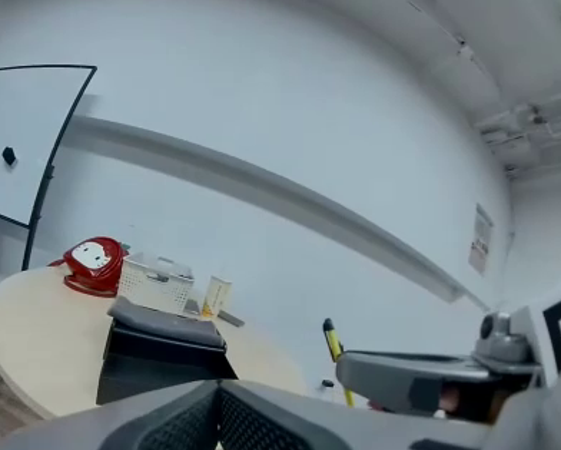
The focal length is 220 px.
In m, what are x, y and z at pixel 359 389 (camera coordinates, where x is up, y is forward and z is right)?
(-0.107, 0.125, 0.062)

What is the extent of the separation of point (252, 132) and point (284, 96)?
0.31 m

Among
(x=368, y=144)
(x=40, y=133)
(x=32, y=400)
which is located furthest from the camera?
(x=368, y=144)

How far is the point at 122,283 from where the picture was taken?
0.52 m

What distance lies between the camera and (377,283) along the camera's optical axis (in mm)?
1441

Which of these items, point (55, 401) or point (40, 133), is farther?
point (40, 133)

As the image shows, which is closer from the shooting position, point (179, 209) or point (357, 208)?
point (179, 209)

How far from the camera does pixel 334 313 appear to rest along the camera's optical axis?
131.9cm

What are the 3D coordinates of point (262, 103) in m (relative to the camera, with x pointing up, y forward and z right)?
(0.655, 1.148, -0.068)

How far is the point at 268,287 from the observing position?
1.19m

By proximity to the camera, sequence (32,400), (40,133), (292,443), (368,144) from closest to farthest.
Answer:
(292,443) < (32,400) < (40,133) < (368,144)

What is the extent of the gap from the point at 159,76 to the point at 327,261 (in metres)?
1.41

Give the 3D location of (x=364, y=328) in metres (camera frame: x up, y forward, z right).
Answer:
(-0.671, 1.391, 0.602)

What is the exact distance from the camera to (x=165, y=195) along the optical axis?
1050 mm

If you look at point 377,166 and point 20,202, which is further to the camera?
point 377,166

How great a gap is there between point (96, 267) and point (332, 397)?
1.68 meters

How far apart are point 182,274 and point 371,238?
1.18 metres

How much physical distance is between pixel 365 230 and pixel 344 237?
0.17 m

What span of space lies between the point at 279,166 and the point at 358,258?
74.9 centimetres

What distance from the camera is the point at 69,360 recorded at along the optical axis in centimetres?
19.4

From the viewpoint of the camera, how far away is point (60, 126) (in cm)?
66.6

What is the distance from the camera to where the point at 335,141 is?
1.28 metres

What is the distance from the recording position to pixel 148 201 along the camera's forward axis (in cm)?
101.6
